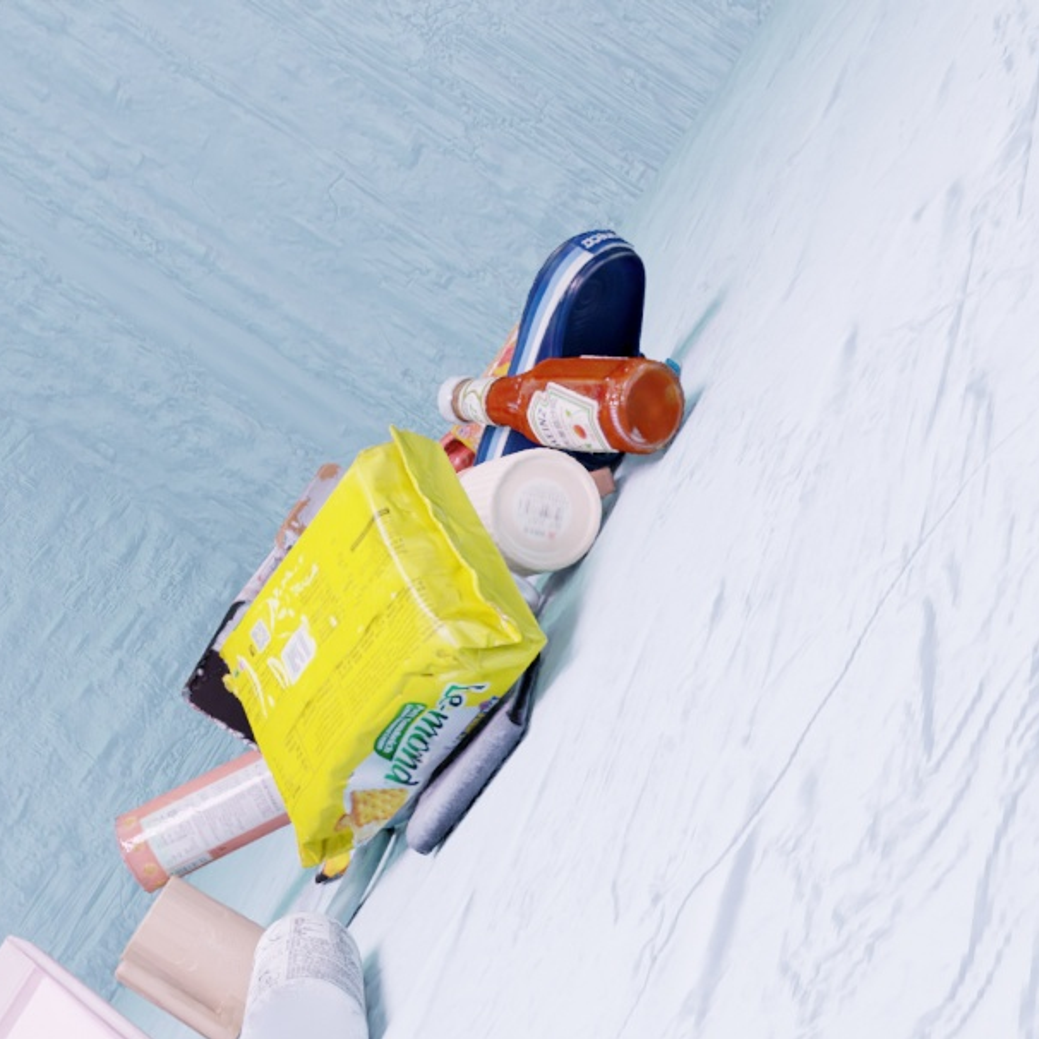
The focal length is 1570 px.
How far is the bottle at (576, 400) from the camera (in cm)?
101.6
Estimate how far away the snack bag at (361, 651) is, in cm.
91.7
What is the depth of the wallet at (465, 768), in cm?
88.9
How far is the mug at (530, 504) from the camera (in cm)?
103.9
